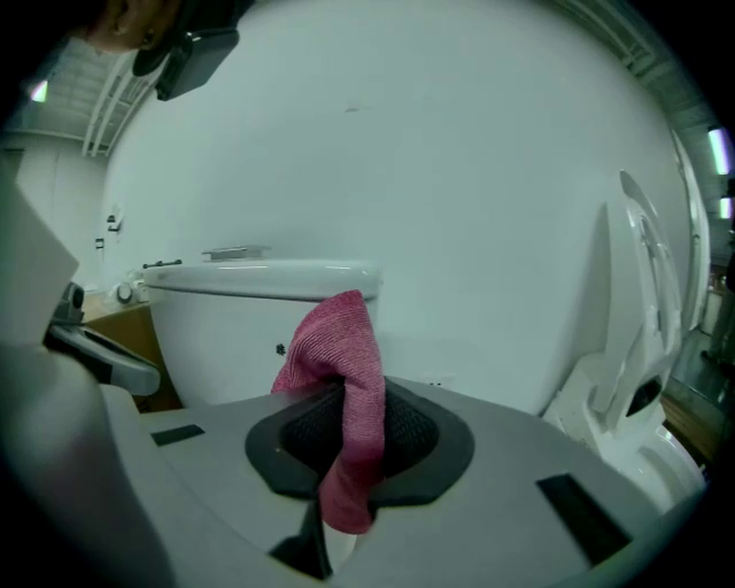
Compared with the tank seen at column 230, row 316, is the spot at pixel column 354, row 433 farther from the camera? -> No
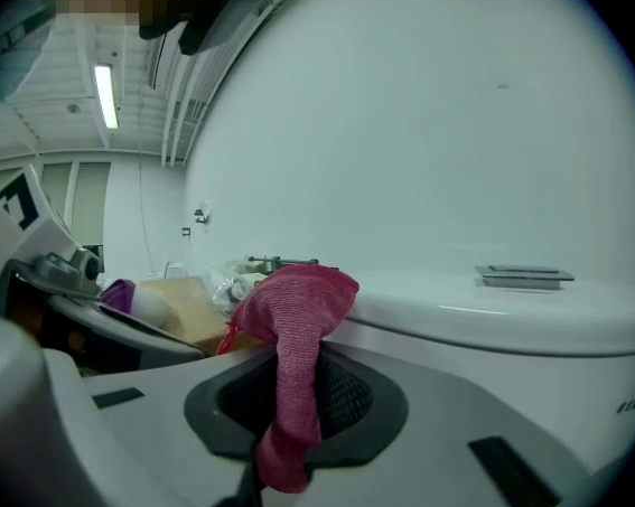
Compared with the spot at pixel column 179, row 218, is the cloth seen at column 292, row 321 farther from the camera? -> No
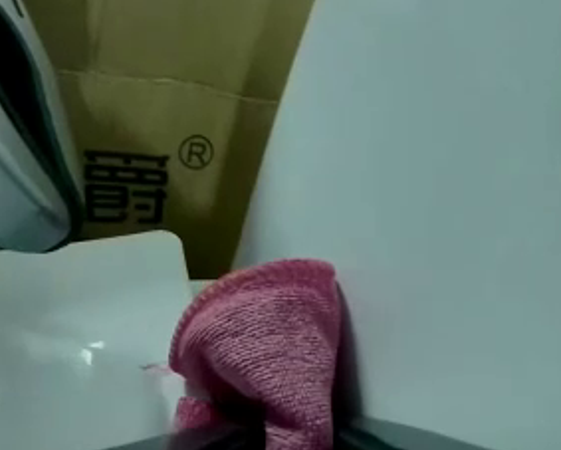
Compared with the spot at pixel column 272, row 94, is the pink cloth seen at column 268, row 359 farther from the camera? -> No
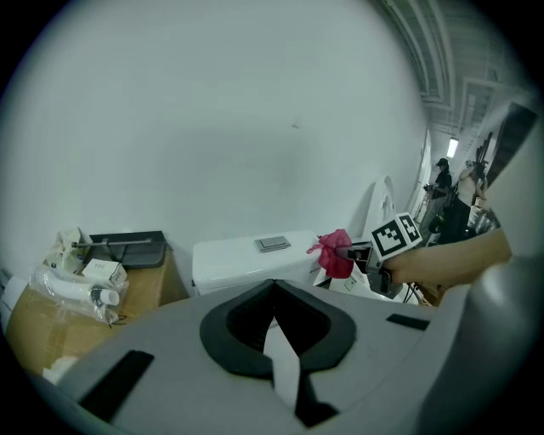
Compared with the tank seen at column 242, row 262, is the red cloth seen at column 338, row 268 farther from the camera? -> Yes
